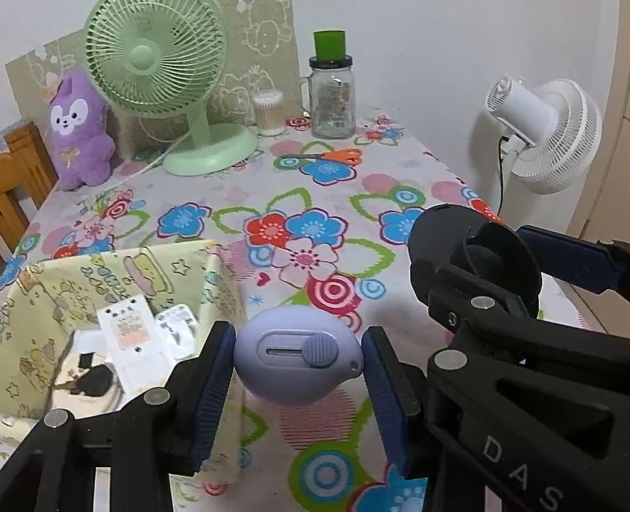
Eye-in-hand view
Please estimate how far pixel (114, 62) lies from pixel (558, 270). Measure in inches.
20.1
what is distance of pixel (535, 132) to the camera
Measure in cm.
62.9
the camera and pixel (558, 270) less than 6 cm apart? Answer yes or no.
no
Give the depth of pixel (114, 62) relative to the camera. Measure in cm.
35.6
